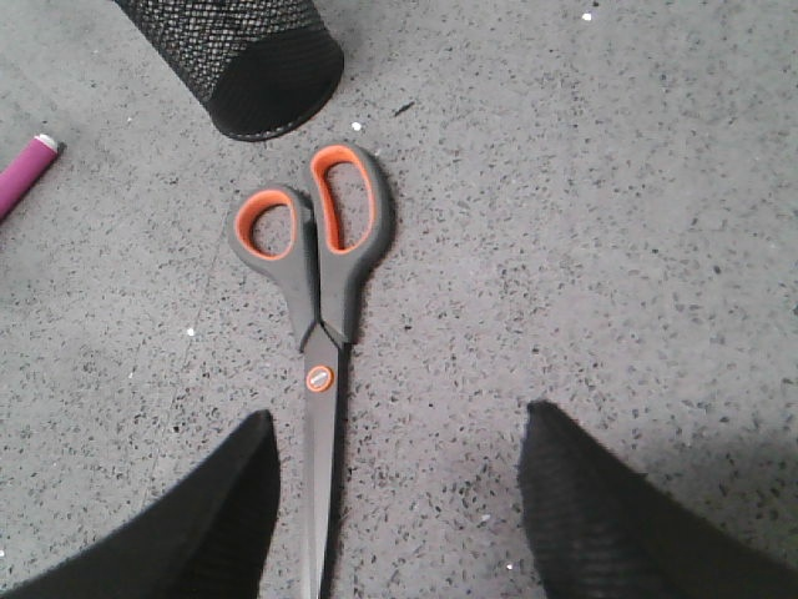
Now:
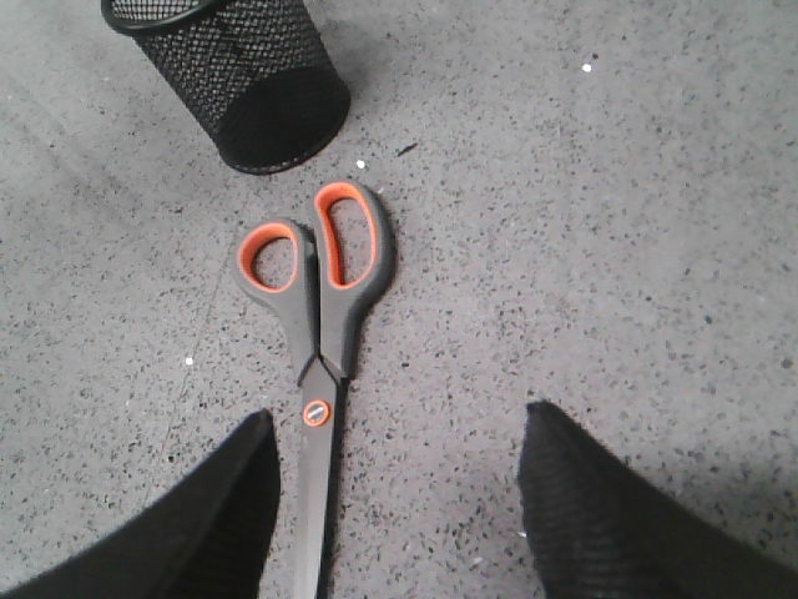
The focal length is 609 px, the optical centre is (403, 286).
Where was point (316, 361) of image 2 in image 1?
[317, 327]
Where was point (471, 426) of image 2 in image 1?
[476, 386]
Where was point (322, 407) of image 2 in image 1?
[325, 372]
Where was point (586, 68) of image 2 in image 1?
[586, 16]
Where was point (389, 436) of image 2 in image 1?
[394, 398]
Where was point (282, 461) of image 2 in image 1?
[287, 429]
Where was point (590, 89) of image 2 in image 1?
[591, 38]
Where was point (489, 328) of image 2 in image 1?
[492, 288]
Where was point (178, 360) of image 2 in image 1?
[180, 331]
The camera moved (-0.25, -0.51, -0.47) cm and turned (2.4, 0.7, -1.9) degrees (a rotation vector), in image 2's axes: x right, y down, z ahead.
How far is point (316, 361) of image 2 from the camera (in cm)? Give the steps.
Same point in image 1: (317, 327)
Lens distortion: small
Corrected for the turn = (317, 327) rotated by (-2.4, -0.7, 1.9) degrees = (307, 350)
Disparity in y = 350 - 361 = -11 px
Pixels from centre = 350 - 286 = 64 px
Depth = (focal length · move down - pixels from centre · move ahead) / disparity = (609 · (-0.51) - 64 · (-0.47)) / (-11) = (-310.59 - (-30.08)) / (-11) = -280.51 / (-11) = 25.5 cm
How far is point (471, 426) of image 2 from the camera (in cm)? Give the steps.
Same point in image 1: (476, 386)
Lens distortion: small
Corrected for the turn = (476, 386) rotated by (-2.4, -0.7, 1.9) degrees = (465, 415)
Disparity in y = 415 - 426 = -11 px
Pixels from centre = 415 - 286 = 129 px
Depth = (focal length · move down - pixels from centre · move ahead) / disparity = (609 · (-0.51) - 129 · (-0.47)) / (-11) = (-310.59 - (-60.63)) / (-11) = -249.96 / (-11) = 22.7 cm
